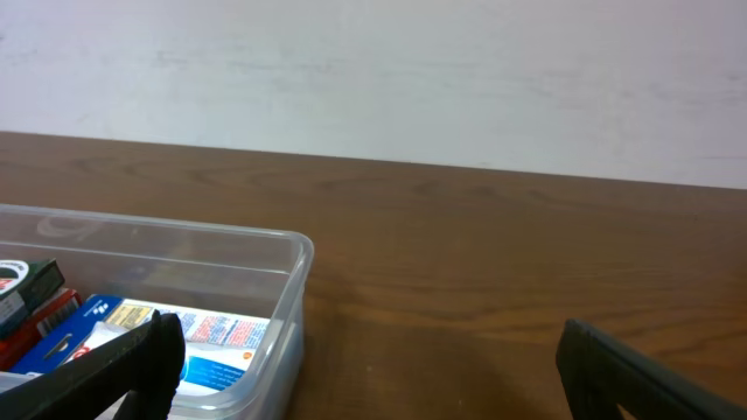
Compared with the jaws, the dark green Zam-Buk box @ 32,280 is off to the left.
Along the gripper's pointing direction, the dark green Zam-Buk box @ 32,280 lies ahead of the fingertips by 5.6 in.
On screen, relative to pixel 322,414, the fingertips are higher.
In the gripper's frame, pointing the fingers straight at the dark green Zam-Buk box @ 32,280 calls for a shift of 9.2 in left and 3.2 in down.
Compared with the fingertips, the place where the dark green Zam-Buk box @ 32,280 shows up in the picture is higher.
